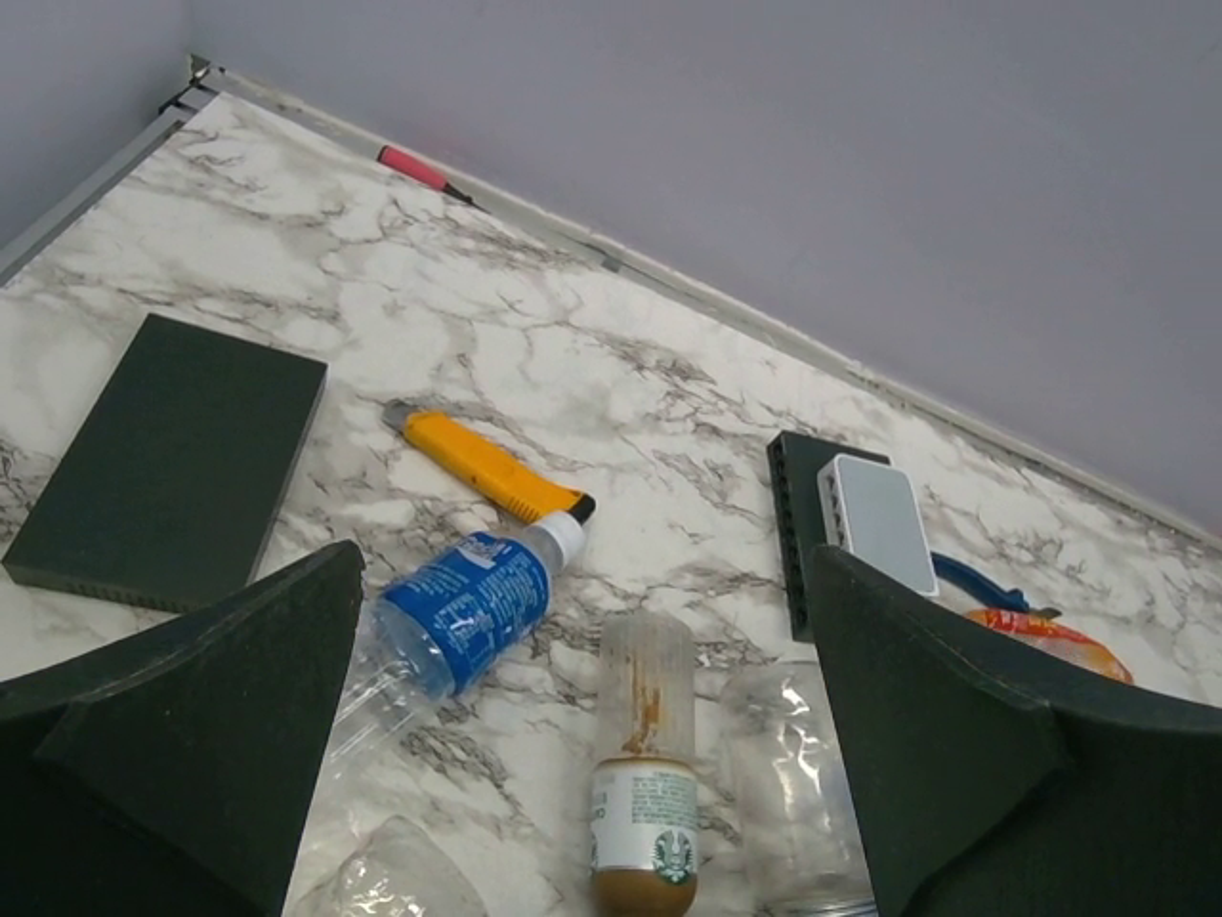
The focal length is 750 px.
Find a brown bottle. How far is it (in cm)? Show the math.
Position in the image: (642, 797)
Edge pixels: (600, 764), (690, 764)
Apparent size = 690 − 600 = 90 px
Physical size ≈ 4.5 cm
Distance from the camera = focal length × physical size ÷ apparent size = 750 × 4.5 ÷ 90 = 37.5 cm
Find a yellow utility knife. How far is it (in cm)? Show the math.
Position in the image: (455, 447)
Edge pixels: (473, 486), (496, 446)
Apparent size = √((496 − 473)² + (486 − 446)²) = 46 px
Physical size ≈ 2.8 cm
Distance from the camera = focal length × physical size ÷ apparent size = 750 × 2.8 ÷ 46 = 45.7 cm
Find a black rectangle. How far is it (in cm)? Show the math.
Position in the image: (155, 514)
Edge pixels: (76, 437), (276, 512)
Apparent size = √((276 − 76)² + (512 − 437)²) = 214 px
Physical size ≈ 10.2 cm
Distance from the camera = focal length × physical size ÷ apparent size = 750 × 10.2 ÷ 214 = 35.7 cm
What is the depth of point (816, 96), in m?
0.53
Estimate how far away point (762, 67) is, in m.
0.53
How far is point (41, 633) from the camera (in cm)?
34.1
